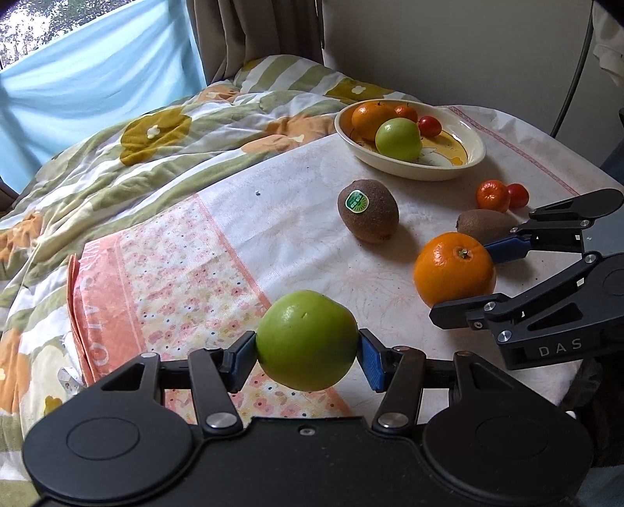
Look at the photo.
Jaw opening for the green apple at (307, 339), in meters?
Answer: Probably around 0.048 m.
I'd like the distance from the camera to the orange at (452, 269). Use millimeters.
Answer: About 159 mm.
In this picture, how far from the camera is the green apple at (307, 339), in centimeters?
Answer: Around 12.3 cm.
